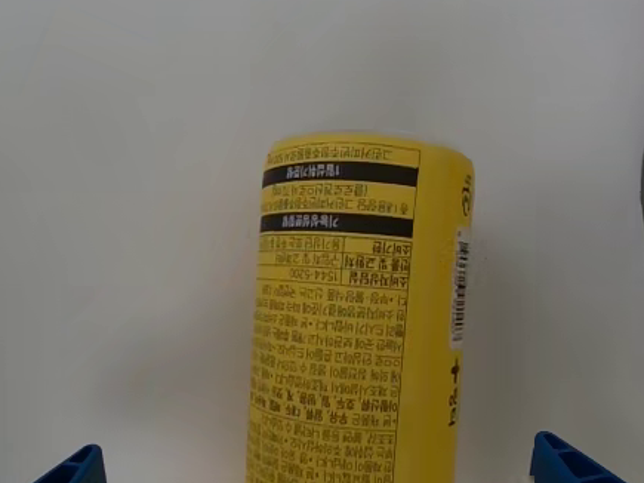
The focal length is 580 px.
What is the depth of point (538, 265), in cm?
22.2
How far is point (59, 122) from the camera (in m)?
0.201
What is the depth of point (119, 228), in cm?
20.4
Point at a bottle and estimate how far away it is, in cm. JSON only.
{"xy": [354, 449], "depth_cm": 14.9}
